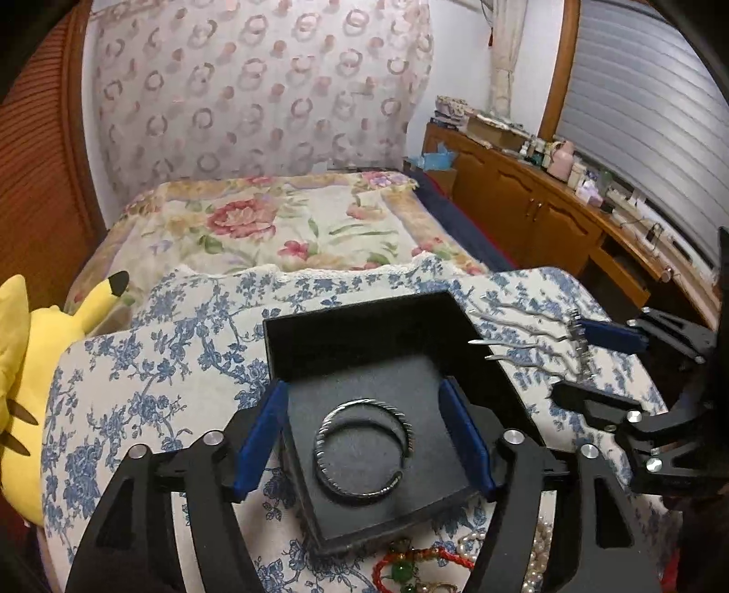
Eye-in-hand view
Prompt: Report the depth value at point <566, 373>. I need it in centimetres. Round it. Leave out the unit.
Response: 22

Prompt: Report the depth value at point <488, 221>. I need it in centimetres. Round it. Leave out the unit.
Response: 151

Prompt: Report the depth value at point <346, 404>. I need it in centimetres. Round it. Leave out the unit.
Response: 18

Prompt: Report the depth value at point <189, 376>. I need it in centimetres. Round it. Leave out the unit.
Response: 18

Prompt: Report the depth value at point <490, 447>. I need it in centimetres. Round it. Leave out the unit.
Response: 7

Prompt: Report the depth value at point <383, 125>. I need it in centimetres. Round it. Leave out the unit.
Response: 168

